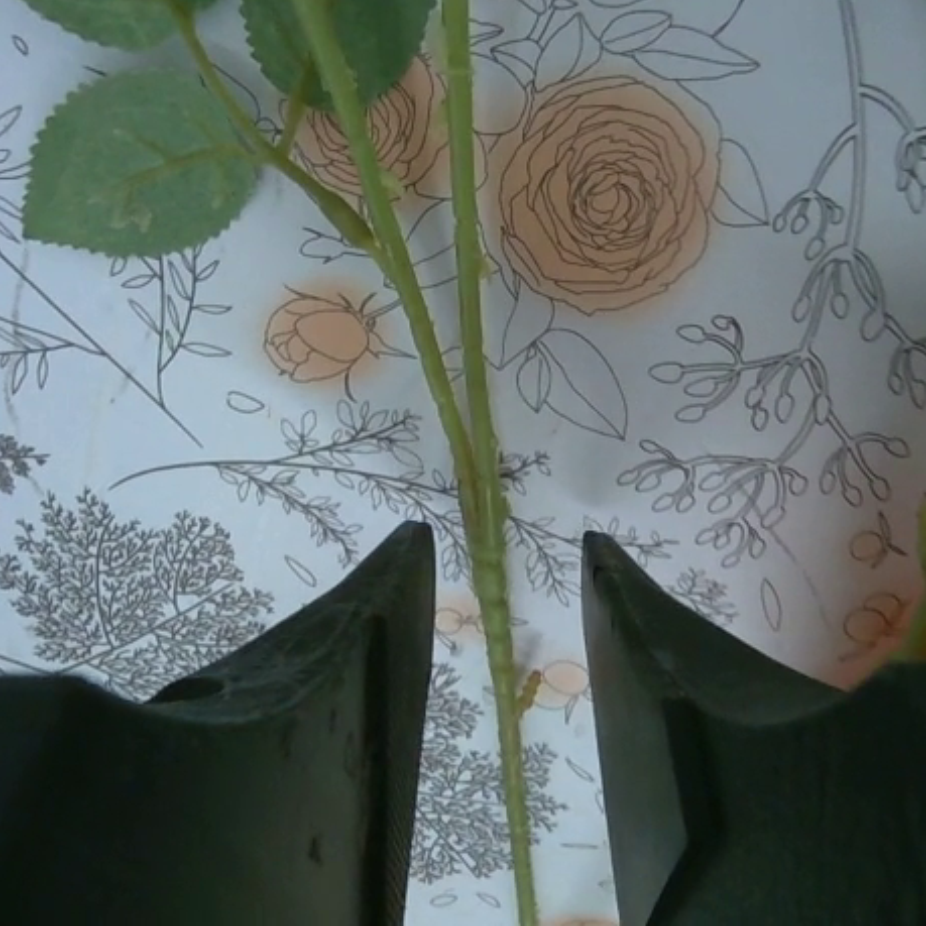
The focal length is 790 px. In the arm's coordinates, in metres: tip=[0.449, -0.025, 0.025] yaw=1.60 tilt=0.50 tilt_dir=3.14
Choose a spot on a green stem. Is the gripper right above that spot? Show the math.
Green stem: at (454, 47)
Spot straight below the gripper: (505, 516)
Gap right in the image ≈ -0.008 m
Gap up in the image ≈ 0.085 m
Image right, in the arm's axes = (cos(yaw), sin(yaw)) = (cos(1.60), sin(1.60)) = (-0.029, 1.000)
Image up, in the arm's axes = (-sin(yaw), cos(yaw)) = (-1.000, -0.029)
Move = gap right * image right + gap up * image up = -0.008 * (-0.029, 1.000) + 0.085 * (-1.000, -0.029) = (-0.085, -0.010) m
New position = tip + move = (0.449, -0.025) + (-0.085, -0.010) = (0.364, -0.035) m
Distance to move = sqrt((-0.085)^2 + (-0.010)^2) = 0.086 m
Lined up (within 0.02 m)? 0.086 >= 0.02, so no
